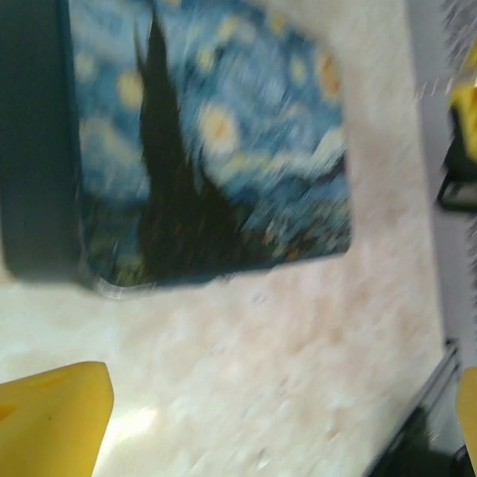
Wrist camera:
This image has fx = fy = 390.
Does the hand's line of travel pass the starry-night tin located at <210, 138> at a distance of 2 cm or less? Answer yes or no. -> No
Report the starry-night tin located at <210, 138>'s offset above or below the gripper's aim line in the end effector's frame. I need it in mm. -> Up 40 mm
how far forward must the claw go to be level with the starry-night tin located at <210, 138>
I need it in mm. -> 91 mm
